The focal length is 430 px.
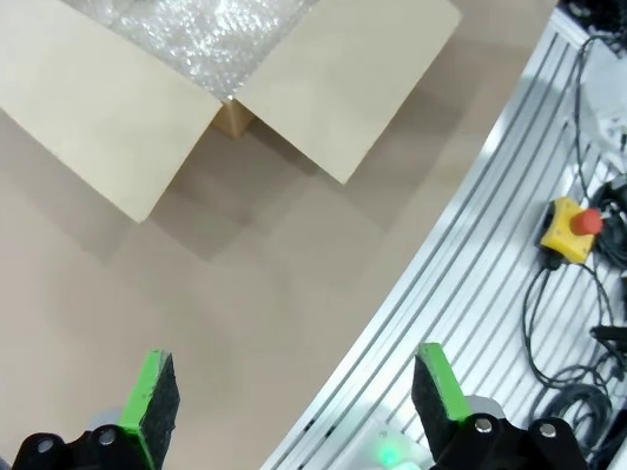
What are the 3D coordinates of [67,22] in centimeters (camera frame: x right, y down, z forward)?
(-24.0, -21.2, 33.8)

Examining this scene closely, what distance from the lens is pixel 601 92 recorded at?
2.031 ft

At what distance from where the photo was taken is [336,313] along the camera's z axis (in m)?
0.432

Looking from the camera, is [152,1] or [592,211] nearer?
[152,1]

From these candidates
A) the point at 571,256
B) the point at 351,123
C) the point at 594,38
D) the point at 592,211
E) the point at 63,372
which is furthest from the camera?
the point at 594,38

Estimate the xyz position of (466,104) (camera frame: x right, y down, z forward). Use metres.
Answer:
(0.182, -0.155, 0.472)

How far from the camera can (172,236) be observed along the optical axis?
42.7cm

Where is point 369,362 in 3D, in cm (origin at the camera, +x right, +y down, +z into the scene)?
(7.8, 17.4, 56.9)

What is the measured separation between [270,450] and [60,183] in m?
0.373

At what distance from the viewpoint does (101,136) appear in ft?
1.135

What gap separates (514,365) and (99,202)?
0.619m

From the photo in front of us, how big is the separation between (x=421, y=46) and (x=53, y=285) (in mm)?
459

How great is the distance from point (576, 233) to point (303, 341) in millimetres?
437

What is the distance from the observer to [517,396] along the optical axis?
0.590m

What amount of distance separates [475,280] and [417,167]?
0.239 metres

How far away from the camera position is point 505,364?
0.594 meters

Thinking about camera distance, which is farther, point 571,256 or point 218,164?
point 571,256

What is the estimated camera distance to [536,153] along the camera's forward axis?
2.106 ft

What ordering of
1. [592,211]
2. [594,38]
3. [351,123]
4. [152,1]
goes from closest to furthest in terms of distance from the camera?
[351,123], [152,1], [592,211], [594,38]

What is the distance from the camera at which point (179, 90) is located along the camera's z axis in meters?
0.341

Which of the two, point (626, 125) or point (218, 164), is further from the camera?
point (626, 125)

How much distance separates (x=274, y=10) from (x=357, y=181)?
0.226 metres

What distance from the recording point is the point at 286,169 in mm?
445
